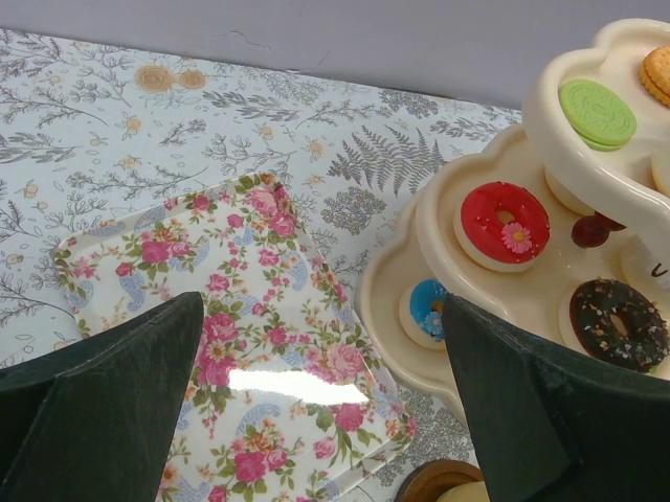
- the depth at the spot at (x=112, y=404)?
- 0.088 m
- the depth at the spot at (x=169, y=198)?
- 0.402 m
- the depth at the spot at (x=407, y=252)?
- 0.431 m
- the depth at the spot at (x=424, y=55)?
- 0.492 m
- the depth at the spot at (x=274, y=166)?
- 0.444 m
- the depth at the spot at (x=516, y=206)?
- 0.291 m
